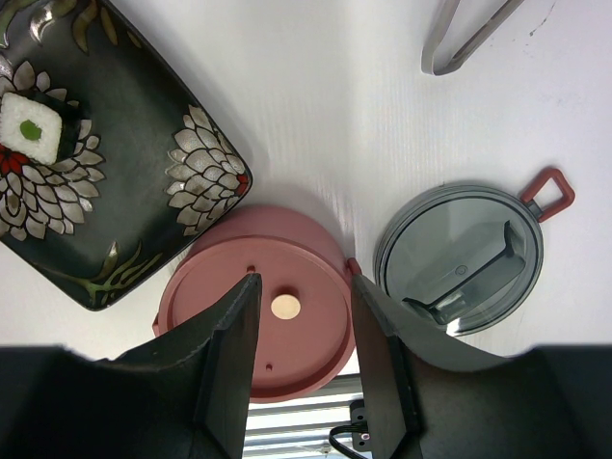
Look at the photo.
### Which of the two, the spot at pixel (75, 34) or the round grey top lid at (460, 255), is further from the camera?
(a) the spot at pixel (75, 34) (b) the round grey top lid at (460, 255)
b

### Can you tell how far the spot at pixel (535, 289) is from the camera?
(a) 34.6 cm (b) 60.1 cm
a

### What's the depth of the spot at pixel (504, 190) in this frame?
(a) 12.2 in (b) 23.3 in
a

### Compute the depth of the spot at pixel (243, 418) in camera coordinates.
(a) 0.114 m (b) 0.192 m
a

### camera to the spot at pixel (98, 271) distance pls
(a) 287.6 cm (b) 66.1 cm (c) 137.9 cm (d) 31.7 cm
d

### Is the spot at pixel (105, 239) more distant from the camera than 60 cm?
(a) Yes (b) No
b

